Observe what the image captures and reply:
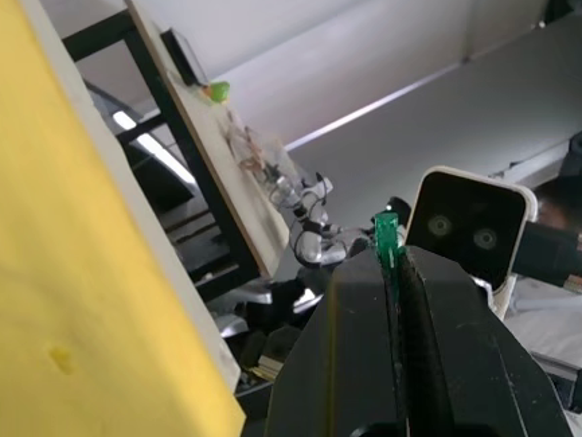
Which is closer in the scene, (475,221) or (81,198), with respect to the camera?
(475,221)

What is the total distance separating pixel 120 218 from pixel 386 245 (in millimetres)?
487

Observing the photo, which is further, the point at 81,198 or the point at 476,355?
the point at 81,198

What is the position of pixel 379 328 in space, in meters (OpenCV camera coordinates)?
(0.012, 0.014, 0.068)

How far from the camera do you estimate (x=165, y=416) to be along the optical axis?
1.321 feet

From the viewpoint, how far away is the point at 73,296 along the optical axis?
1.209 feet

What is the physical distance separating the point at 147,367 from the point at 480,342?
0.39 meters

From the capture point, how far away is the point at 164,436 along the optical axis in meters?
0.38

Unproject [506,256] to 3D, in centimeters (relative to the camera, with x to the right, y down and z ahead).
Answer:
(8.1, 1.4, 19.4)

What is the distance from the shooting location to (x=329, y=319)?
72 millimetres

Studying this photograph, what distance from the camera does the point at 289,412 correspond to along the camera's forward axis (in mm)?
63

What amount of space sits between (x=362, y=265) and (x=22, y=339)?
0.27 m

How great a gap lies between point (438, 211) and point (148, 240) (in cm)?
44.1

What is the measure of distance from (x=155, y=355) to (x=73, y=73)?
1.241 ft

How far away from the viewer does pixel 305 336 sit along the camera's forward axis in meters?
0.07

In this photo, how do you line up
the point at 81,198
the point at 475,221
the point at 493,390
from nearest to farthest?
the point at 493,390 → the point at 475,221 → the point at 81,198

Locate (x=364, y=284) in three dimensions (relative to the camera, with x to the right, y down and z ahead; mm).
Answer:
(11, 9, 76)

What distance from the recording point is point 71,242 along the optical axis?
41.1cm

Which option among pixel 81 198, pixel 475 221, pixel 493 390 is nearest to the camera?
pixel 493 390

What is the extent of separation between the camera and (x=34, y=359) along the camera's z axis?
29.1cm

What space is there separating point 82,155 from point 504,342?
0.53m

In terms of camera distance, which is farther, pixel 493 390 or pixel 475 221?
pixel 475 221

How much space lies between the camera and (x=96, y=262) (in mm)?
433
